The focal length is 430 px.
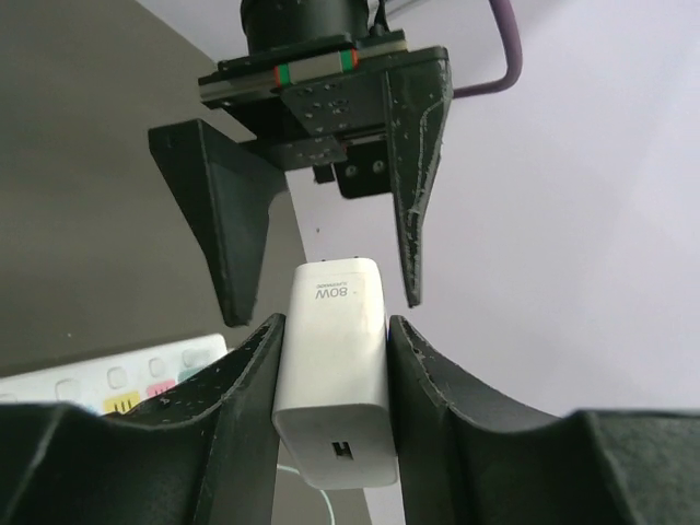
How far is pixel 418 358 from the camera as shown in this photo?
103 mm

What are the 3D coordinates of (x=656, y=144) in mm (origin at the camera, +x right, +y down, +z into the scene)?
(438, -173, 605)

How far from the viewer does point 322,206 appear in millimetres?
812

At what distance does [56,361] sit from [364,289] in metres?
0.318

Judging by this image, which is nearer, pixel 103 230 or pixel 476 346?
pixel 103 230

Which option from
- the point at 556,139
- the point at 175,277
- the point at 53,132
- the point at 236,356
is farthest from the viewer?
the point at 556,139

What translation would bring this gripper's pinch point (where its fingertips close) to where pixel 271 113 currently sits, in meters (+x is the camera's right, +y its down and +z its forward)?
(-0.032, -0.090, 0.047)

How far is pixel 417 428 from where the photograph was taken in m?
0.091

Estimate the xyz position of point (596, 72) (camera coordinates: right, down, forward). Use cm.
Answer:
(37.4, -29.3, 64.3)

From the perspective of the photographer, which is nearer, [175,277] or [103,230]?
[103,230]

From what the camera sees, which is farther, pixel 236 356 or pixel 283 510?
pixel 283 510

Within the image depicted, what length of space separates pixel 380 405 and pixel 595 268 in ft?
2.064

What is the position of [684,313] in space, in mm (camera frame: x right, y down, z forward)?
(455, 64, 577)

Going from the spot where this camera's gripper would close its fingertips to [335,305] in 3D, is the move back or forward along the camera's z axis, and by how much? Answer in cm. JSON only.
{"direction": "back", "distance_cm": 2.1}

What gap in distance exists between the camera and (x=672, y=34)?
1.997ft

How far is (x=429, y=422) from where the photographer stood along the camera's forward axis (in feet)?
0.256

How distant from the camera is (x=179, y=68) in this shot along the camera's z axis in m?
0.618

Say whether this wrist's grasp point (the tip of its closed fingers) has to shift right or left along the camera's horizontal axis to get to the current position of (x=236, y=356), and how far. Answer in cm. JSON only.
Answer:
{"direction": "left", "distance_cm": 2.4}

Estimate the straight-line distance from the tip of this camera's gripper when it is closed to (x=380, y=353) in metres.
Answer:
0.036

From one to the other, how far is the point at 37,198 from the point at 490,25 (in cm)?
70.4

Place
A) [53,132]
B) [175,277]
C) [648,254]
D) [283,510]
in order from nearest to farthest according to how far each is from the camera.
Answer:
[53,132] → [175,277] → [283,510] → [648,254]

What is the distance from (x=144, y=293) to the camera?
0.434m

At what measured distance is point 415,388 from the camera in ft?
0.308

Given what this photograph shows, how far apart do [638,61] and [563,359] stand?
451 mm

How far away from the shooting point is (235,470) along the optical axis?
7.6 cm

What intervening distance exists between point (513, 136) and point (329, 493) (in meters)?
0.621

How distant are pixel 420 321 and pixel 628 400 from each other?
315 millimetres
